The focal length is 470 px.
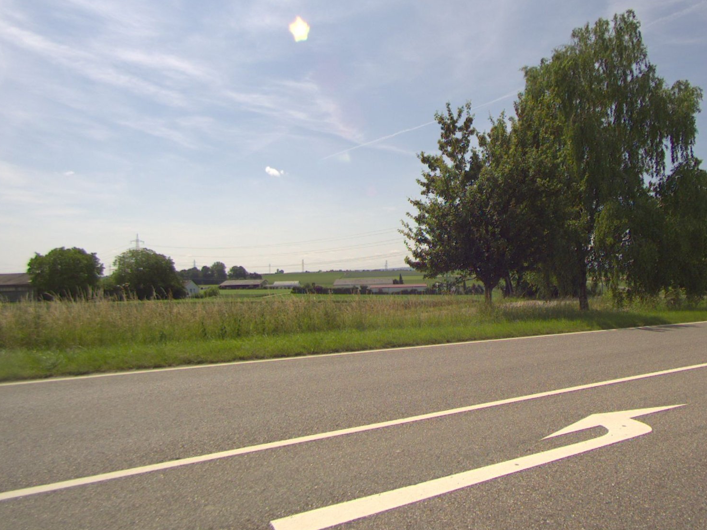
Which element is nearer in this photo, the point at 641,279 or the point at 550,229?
the point at 550,229

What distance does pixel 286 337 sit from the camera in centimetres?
923

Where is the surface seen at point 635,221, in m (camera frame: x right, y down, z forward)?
(13.04, -1.94, 20.61)

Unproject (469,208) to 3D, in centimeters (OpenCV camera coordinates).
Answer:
(410, -191, 1616)

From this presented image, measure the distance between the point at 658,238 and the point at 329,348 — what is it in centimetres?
1923

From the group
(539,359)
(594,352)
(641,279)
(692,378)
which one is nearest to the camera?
(692,378)

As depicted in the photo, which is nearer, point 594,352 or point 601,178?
point 594,352

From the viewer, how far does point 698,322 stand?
13.2m

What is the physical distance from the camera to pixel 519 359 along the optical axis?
7659mm

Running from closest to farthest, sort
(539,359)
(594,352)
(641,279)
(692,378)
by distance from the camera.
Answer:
(692,378) → (539,359) → (594,352) → (641,279)

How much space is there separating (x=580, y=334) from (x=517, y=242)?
700 centimetres

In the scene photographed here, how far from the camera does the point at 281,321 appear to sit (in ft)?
35.6

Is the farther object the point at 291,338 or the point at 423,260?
the point at 423,260

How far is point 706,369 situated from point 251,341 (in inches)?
296

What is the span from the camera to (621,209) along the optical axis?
20.3m

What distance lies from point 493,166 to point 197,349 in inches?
479

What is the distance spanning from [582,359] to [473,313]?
5.76 metres

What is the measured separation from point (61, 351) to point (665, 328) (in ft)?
43.3

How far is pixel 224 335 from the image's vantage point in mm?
9595

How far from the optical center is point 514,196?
1614 cm

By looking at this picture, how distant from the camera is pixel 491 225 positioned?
18.0 meters

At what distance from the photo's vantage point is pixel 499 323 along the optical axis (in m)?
11.3

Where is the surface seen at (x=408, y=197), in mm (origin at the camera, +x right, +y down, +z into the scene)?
(2237, -2619, 18822)
